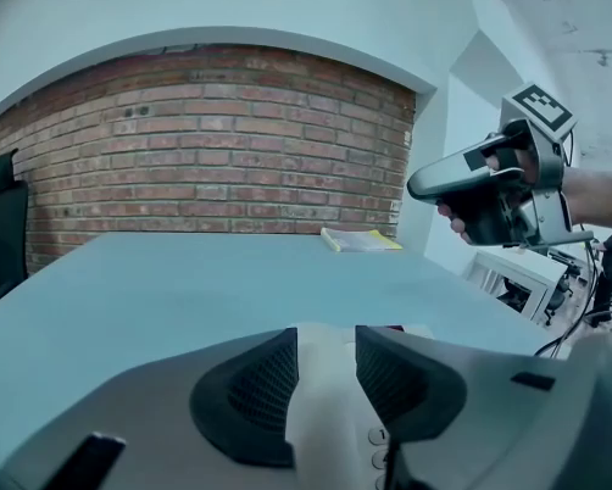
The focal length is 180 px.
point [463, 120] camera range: 48.2 cm
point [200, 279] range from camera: 37.4 cm
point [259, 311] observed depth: 30.6 cm
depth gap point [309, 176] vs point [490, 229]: 51.5 cm
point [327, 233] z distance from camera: 69.3 cm
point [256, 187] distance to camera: 63.2 cm
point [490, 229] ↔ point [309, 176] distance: 59.8 cm
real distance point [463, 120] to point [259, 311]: 93.7 cm
